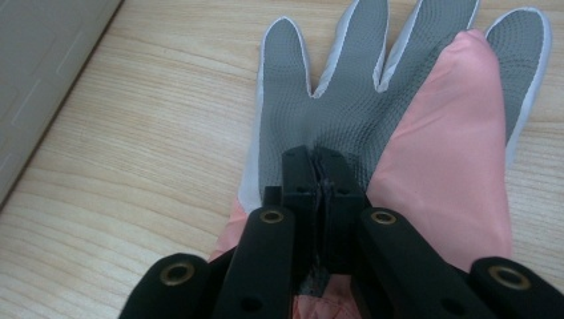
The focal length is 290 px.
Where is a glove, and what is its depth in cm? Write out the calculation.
Position in the image: (422, 116)
Edge pixels: (255, 122), (518, 137)
Size in pixels = √((518 − 255)² + (137 − 122)²) = 263 px
Actual size ≈ 9.3 cm
Depth = focal length × actual size ÷ size in pixels = 290 × 9.3 ÷ 263 = 10.3 cm
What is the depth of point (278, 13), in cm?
18.0
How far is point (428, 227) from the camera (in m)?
0.09
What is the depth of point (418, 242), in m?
0.06
